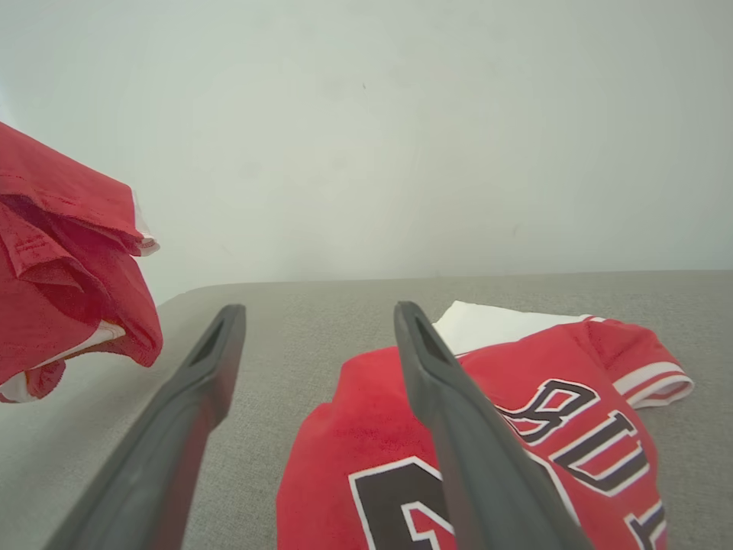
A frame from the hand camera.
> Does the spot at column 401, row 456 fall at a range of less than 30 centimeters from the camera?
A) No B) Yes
B
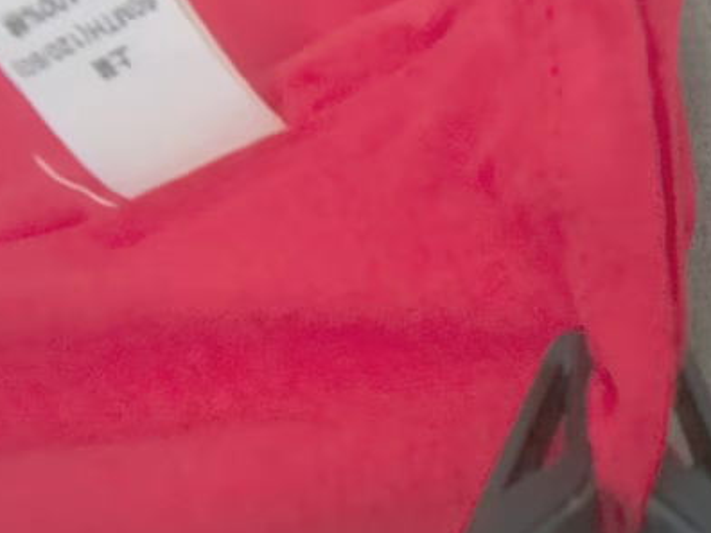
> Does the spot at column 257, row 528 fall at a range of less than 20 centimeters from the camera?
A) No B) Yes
B
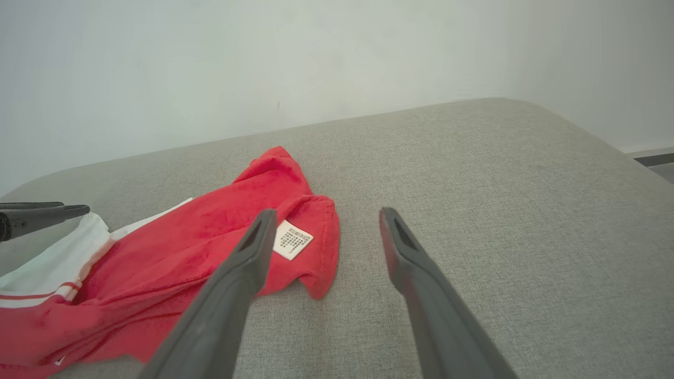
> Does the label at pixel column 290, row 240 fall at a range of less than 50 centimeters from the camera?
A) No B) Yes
B
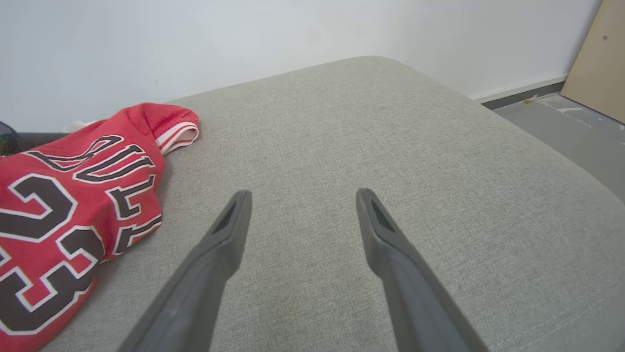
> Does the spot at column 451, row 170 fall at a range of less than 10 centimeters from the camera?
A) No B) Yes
A
